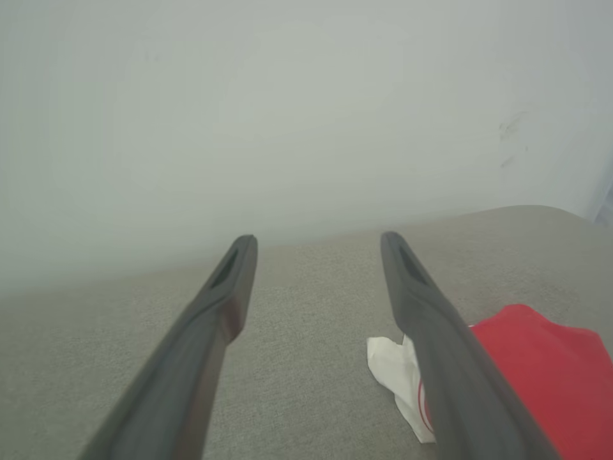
Operator: Using depth, how far is the point at (x=229, y=138) from the point at (x=472, y=275)?
Robot: It comes to 43.2 centimeters.
Operator: Say how far the point at (x=174, y=252) is from the point at (x=543, y=213).
Robot: Best guess: 71.0 centimeters.
Operator: Tell me how far into the scene the point at (x=472, y=275) sits, measured from the camera.
Robot: Around 38.9 centimeters.
Operator: Given the point at (x=174, y=252) and the point at (x=595, y=258), return the one closer to the camera.
Robot: The point at (x=595, y=258) sits closer.
